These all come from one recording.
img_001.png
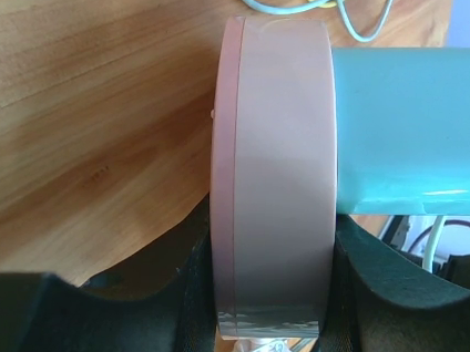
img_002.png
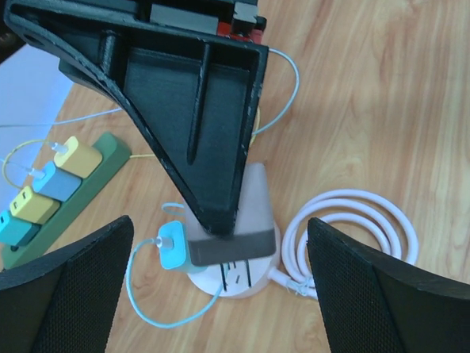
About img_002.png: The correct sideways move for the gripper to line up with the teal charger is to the left.
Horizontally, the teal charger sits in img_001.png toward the right.
